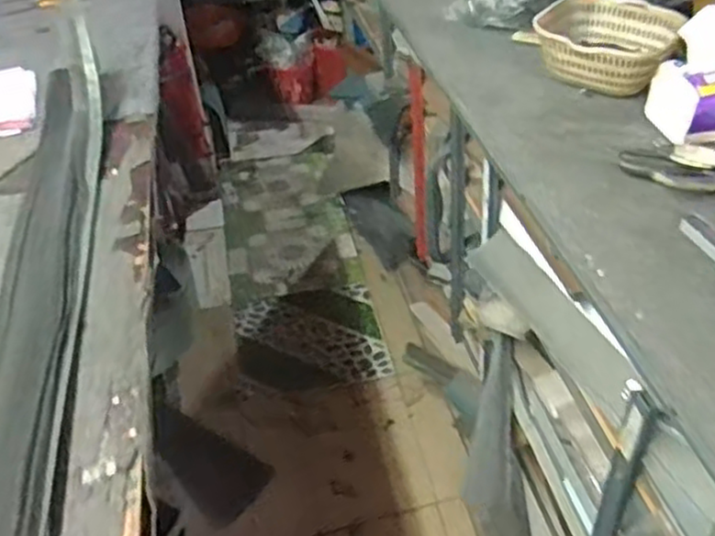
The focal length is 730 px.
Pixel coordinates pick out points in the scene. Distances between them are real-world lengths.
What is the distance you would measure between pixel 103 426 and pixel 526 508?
38.71 inches

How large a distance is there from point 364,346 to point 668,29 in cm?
141.4

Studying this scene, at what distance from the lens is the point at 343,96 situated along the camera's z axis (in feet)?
8.285

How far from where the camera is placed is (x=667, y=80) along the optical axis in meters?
0.911

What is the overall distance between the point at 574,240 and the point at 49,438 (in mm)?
544

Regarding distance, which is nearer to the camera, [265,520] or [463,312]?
[463,312]

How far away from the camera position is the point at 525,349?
118.6 cm

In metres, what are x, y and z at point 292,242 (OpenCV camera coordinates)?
(-0.236, -0.098, 2.854)

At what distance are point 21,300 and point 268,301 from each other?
1.630m

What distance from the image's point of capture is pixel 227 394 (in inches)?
83.59

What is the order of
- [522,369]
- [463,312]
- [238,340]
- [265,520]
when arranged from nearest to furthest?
[522,369] < [463,312] < [265,520] < [238,340]

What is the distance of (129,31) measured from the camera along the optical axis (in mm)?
1555

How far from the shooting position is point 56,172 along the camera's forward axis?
1087 millimetres

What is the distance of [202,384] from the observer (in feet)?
6.916

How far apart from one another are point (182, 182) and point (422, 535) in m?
1.617

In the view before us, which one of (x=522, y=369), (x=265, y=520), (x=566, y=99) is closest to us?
(x=566, y=99)

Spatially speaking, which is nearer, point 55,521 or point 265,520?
point 55,521

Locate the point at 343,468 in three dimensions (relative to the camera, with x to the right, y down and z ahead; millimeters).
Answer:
(-28, 523, 1944)

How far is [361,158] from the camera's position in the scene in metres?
2.457

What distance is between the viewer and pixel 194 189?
111.05 inches

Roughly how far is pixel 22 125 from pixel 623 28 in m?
0.991

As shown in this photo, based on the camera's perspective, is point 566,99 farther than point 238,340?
No

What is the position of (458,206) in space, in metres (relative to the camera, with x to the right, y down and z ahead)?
(0.194, -0.118, 1.370)
